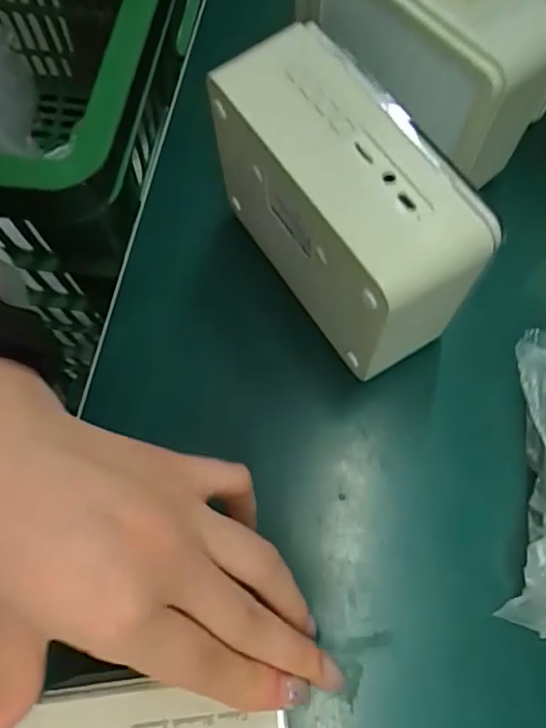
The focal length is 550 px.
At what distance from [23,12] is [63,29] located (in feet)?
0.18

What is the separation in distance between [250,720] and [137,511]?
0.301 ft

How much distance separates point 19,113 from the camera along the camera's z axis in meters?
0.74

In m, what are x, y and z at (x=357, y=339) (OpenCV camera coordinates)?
(0.041, -0.012, 0.265)

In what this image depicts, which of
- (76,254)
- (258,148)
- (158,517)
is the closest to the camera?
(158,517)

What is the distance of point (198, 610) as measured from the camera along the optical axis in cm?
18.4

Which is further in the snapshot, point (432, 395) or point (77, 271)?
point (77, 271)

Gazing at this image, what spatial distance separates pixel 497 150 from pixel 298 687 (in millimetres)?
271

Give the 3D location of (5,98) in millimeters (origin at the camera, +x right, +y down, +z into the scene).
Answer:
(-353, -350, 730)

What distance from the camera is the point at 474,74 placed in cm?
24.4

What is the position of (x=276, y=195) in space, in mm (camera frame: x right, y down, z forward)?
(2, -75, 246)

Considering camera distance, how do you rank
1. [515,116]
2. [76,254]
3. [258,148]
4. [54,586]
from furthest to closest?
[76,254], [515,116], [258,148], [54,586]

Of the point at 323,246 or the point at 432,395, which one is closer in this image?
the point at 323,246

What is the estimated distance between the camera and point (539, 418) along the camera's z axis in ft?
0.87

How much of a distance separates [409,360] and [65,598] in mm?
203

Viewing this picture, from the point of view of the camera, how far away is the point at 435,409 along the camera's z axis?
0.30 meters

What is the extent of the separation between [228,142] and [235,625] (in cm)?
20.9

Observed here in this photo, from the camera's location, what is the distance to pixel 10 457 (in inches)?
6.72

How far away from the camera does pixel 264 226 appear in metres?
0.29

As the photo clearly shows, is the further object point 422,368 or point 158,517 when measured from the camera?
point 422,368

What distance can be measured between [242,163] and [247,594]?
0.620ft

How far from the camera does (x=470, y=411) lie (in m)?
0.29

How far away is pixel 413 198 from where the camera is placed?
0.21 metres
